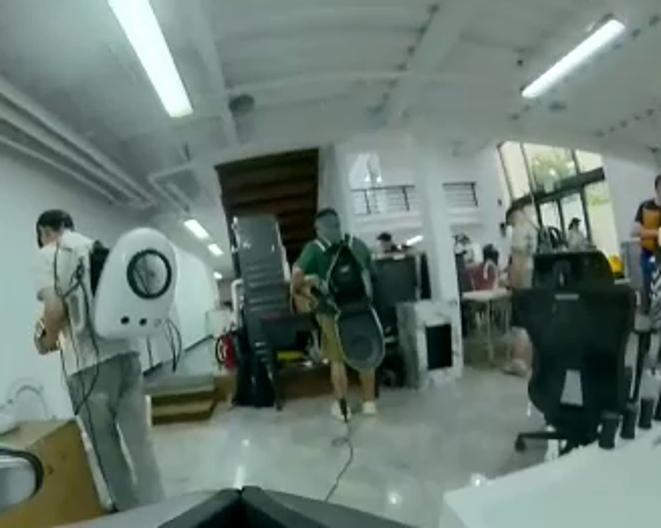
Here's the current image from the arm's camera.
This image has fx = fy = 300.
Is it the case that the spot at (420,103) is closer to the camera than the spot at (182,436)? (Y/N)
N

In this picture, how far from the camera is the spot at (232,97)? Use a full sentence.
Looking through the camera, the spot at (232,97) is about 232 centimetres away.

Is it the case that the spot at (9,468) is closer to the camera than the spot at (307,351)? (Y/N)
Y

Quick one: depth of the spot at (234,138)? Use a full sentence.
From the lens, the spot at (234,138) is about 288 centimetres away.

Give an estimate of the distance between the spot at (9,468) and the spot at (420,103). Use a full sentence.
The straight-line distance between the spot at (9,468) and the spot at (420,103) is 389 centimetres.

